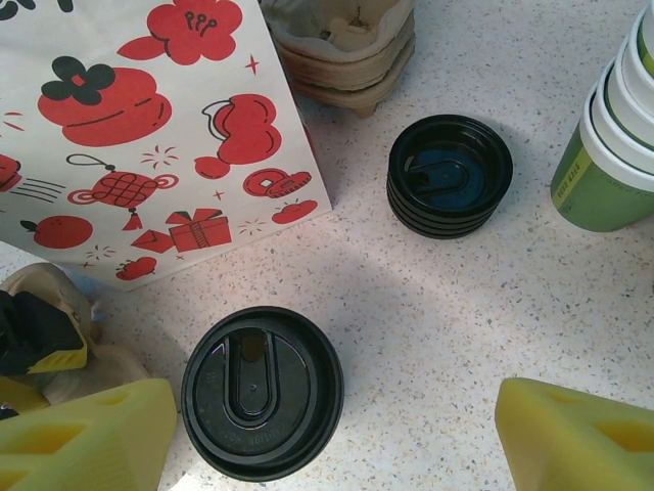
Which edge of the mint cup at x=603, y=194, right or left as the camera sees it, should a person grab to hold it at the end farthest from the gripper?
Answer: Right.
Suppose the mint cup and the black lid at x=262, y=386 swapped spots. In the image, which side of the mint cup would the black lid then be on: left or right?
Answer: Right.
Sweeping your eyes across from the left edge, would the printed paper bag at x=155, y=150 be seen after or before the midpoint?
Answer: Before.
